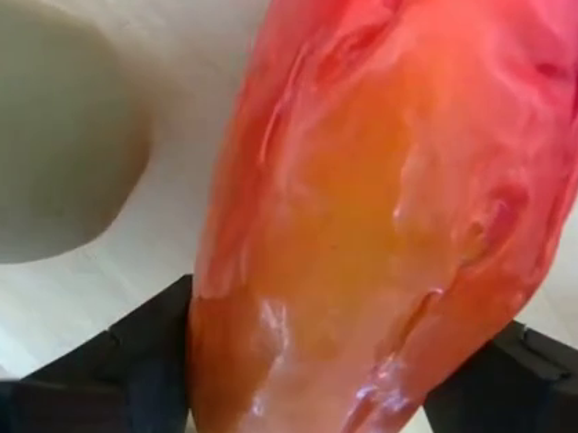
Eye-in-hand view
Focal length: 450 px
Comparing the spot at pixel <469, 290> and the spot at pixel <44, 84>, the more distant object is the spot at pixel <44, 84>.
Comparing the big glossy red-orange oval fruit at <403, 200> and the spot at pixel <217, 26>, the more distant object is the spot at pixel <217, 26>.
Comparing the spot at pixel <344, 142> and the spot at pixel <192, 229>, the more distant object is the spot at pixel <192, 229>.
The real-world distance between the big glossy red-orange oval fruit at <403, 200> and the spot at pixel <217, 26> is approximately 6.9cm.
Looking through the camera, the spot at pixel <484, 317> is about 6.7cm away.
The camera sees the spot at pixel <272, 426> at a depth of 7.5cm.
